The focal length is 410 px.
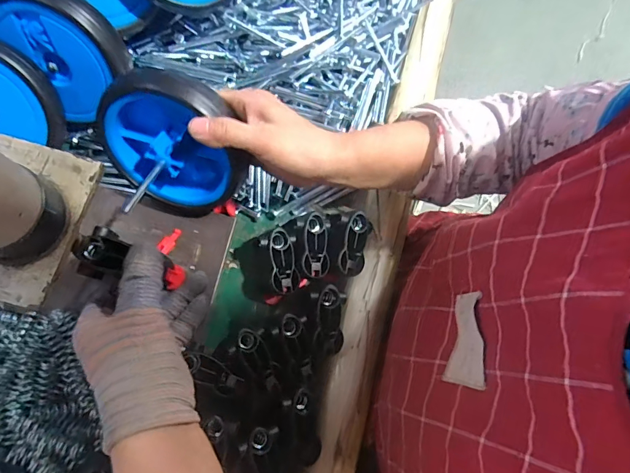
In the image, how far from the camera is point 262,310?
0.417m

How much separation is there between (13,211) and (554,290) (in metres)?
0.267

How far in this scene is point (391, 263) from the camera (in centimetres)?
41.7

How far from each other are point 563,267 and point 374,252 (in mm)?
204

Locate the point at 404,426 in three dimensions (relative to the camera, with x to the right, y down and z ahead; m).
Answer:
(0.068, 0.145, 0.313)

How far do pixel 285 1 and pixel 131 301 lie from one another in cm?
35.8

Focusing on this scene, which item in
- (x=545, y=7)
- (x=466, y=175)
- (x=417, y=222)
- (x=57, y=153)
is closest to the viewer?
(x=57, y=153)

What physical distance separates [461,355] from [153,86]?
0.304 meters

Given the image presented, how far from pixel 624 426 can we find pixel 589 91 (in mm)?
250

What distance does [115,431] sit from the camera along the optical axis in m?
0.233

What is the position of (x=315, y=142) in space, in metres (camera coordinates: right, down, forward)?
(0.001, -0.076, 0.332)

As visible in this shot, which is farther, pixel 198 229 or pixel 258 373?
pixel 198 229

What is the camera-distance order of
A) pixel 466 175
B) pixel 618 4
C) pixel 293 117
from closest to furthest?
pixel 293 117, pixel 466 175, pixel 618 4

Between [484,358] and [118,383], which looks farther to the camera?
[484,358]

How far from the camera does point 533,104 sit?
36.5cm

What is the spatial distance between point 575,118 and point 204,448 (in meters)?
0.354

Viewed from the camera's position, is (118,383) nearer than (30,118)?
Yes

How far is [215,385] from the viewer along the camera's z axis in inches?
13.97

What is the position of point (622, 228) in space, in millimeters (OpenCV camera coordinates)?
(155, -4, 207)

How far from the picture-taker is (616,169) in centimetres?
22.6

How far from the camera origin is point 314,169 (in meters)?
0.338

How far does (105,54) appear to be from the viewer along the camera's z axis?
0.375 metres

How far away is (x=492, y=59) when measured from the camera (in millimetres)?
1563
